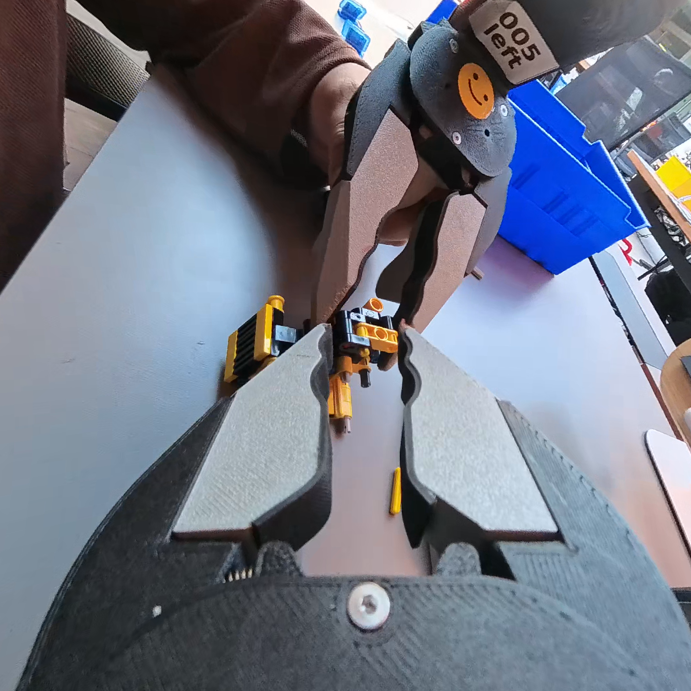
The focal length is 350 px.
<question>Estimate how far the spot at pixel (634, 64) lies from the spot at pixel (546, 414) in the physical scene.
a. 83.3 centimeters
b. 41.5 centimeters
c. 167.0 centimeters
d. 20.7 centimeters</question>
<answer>c</answer>
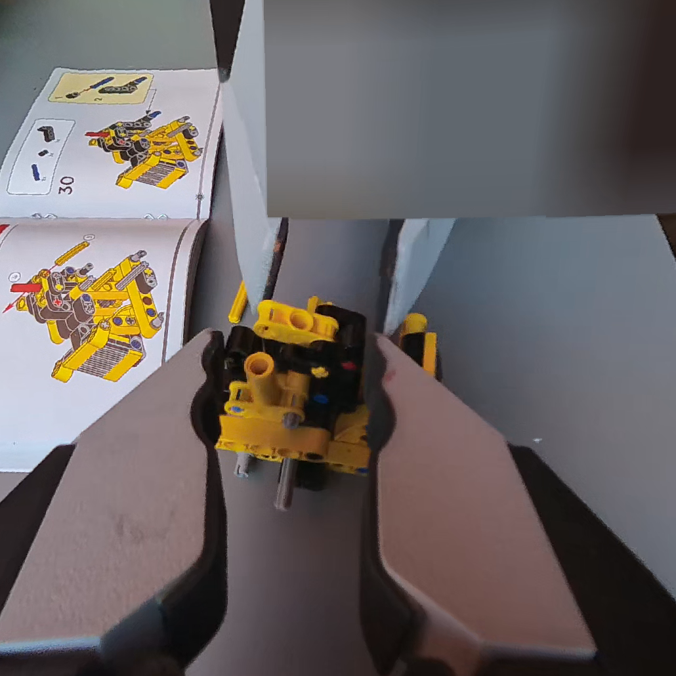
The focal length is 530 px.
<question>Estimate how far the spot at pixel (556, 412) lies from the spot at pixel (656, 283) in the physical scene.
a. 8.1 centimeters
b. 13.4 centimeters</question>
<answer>a</answer>
